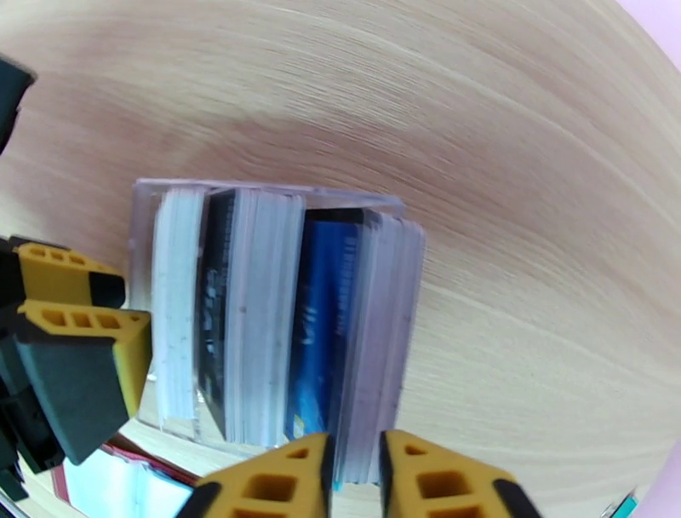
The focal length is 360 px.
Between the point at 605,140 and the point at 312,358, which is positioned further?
the point at 605,140

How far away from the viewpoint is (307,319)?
0.107 m

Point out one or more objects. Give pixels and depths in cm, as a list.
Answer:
- blue card [319,325]: 10.3 cm

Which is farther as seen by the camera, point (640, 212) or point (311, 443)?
point (640, 212)

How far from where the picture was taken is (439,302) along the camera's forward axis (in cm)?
18.2

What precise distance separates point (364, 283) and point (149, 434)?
176 mm

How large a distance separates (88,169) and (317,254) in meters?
0.153

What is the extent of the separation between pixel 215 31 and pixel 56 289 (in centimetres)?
15.5

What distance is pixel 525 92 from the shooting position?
17.6cm

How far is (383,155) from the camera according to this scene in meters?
0.171

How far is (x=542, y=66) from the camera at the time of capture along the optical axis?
0.175 meters

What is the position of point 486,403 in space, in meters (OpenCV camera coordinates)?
(0.080, 0.081, 0.192)

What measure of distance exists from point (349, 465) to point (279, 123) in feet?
0.493

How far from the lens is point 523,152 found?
0.587 feet

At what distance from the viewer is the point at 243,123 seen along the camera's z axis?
161 mm

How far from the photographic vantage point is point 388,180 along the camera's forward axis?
172 mm

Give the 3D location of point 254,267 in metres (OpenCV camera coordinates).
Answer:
(-0.028, 0.000, 0.103)
